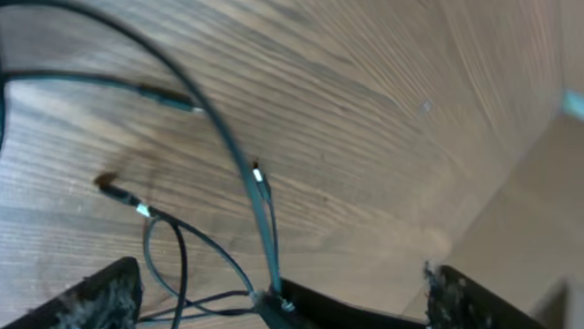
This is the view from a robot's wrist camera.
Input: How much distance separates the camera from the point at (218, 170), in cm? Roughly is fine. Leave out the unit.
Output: 30
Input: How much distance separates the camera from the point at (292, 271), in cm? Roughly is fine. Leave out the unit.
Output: 46
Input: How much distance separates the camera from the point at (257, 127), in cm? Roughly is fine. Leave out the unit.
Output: 30
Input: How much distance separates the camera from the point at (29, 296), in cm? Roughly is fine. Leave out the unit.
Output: 25
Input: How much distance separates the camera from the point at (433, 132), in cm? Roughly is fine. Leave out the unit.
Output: 49
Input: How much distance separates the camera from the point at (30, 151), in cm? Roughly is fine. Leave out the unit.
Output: 20
